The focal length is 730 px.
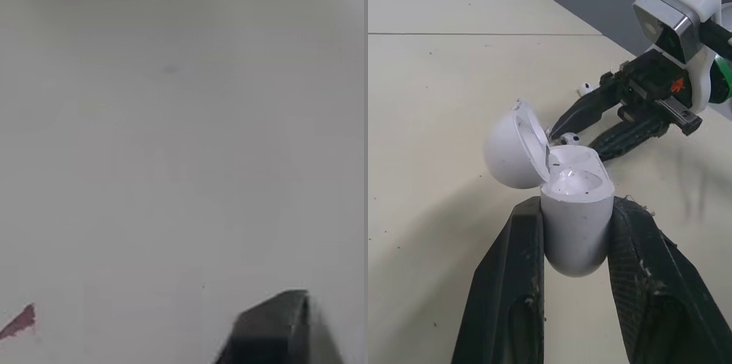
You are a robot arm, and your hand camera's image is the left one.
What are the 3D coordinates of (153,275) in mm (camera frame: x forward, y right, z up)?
(110, -4, -14)

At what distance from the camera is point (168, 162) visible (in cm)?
11.9

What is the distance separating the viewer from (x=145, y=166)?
0.119m

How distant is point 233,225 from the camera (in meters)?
0.111

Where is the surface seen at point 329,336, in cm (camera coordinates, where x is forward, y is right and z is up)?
(9.9, 2.1, -2.2)

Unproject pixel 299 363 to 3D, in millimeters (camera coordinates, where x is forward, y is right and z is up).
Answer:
(79, 13, -20)

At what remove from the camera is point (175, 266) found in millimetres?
110

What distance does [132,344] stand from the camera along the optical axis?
0.106 metres

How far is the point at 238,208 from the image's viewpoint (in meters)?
0.112

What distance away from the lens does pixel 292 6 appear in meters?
0.130

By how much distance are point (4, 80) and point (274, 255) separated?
5.8cm

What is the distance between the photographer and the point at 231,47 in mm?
128

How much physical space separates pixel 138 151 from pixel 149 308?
0.089 feet

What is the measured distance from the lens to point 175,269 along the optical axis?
0.110 m
